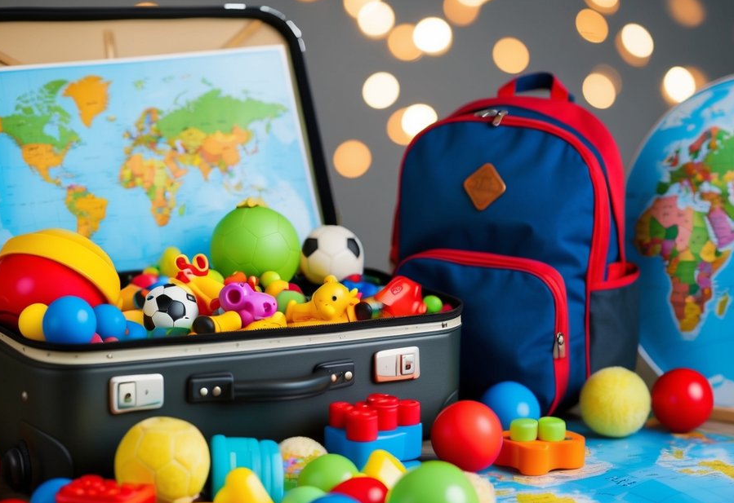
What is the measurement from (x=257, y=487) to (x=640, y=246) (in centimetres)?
87

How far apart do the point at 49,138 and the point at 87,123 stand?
66 millimetres

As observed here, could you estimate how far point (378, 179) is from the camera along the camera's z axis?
8.25ft

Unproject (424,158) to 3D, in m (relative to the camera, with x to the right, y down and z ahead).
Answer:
(0.09, -0.14, 1.58)

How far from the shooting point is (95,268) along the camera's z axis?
1279mm

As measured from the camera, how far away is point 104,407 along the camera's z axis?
110 cm

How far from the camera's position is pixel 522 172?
147cm

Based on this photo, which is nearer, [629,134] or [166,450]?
[166,450]

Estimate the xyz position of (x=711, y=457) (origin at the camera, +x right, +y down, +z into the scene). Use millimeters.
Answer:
(437, 262, 1318)

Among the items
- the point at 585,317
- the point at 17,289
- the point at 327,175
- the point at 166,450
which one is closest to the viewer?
the point at 166,450

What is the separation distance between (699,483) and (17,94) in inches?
45.5

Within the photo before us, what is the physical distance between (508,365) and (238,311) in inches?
14.8

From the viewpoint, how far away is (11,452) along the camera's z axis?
1133 mm

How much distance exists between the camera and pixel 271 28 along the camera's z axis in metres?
1.84

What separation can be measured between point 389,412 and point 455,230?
0.39 m

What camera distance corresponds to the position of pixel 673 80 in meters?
2.43

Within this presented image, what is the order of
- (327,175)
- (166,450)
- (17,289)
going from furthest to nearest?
(327,175), (17,289), (166,450)

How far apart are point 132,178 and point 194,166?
0.10 metres

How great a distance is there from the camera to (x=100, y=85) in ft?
5.60

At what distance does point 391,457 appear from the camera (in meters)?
1.10

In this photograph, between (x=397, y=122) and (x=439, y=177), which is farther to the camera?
(x=397, y=122)

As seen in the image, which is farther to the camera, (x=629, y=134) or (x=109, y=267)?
(x=629, y=134)

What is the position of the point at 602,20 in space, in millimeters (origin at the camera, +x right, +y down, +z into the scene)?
(540, -530, 2415)
